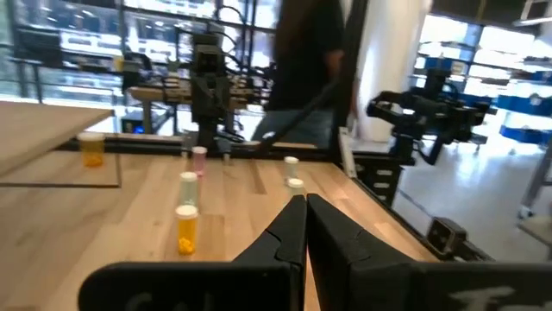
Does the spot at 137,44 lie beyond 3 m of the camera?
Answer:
Yep
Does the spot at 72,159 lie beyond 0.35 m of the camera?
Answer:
Yep
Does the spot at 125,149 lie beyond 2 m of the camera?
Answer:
Nope
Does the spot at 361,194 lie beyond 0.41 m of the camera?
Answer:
Yep
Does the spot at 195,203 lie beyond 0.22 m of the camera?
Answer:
Yep
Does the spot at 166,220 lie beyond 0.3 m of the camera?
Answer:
Yep
